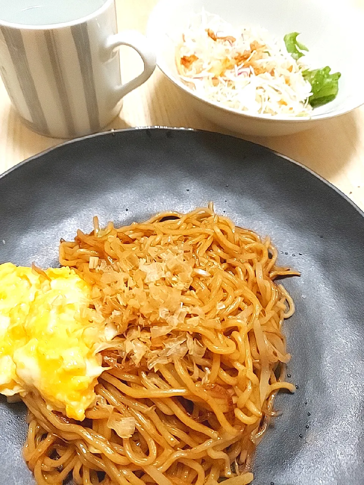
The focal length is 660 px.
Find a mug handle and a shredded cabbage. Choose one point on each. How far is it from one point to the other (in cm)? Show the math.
Mug handle: at (140, 49), depth: about 45.0 cm
Shredded cabbage: at (242, 68), depth: about 52.0 cm
Difference across the image: about 7.6 cm
Depth difference = 52.0 - 45.0 = 7.0 cm
Distance = sqrt(difference across the image^2 + depth difference^2) = sqrt(7.6^2 + 7.0^2) = 10.3 cm
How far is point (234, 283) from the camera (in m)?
0.42
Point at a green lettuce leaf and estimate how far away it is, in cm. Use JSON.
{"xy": [322, 85], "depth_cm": 50.7}
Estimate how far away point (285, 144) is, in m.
0.51
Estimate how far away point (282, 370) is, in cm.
41.9
